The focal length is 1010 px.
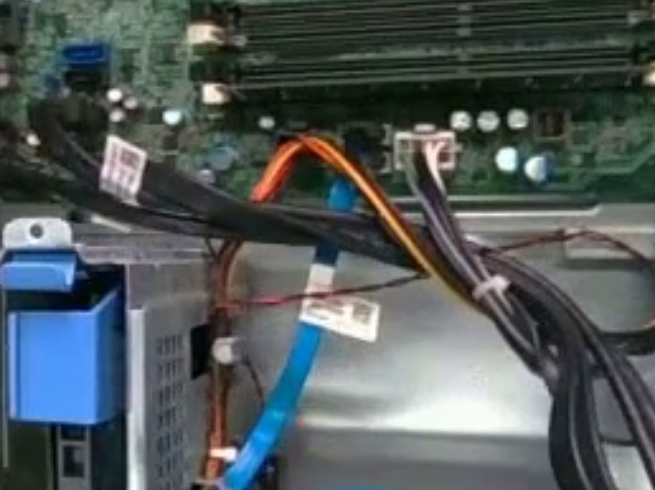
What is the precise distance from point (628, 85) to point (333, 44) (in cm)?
9.5

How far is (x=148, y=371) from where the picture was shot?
0.800ft

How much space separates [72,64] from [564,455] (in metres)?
0.222

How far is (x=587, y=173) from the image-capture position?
13.81 inches

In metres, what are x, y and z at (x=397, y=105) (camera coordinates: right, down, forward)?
(0.022, -0.047, 0.354)

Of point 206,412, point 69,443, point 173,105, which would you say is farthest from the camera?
point 173,105

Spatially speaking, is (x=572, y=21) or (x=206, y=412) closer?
(x=206, y=412)

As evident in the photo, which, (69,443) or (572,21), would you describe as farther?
(572,21)

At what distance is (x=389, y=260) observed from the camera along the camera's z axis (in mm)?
308

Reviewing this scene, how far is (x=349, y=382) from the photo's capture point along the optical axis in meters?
0.378

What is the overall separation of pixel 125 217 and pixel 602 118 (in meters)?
0.159

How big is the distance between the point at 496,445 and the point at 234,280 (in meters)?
0.118

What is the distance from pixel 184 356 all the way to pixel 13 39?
15.8 cm

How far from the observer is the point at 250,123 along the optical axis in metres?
0.363

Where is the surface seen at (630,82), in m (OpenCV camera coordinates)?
(0.094, -0.050, 0.341)

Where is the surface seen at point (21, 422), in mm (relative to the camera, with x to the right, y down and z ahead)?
(-73, 43, 233)

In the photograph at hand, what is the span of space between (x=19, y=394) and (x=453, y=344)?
0.614 feet

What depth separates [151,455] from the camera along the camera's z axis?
24.6 cm

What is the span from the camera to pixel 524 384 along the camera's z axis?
37.1 centimetres

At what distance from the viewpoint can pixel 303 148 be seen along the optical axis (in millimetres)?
331

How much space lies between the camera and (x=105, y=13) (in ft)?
1.219

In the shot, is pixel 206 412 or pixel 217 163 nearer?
pixel 206 412

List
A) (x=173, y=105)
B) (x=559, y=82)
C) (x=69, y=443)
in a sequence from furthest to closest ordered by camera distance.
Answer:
1. (x=173, y=105)
2. (x=559, y=82)
3. (x=69, y=443)
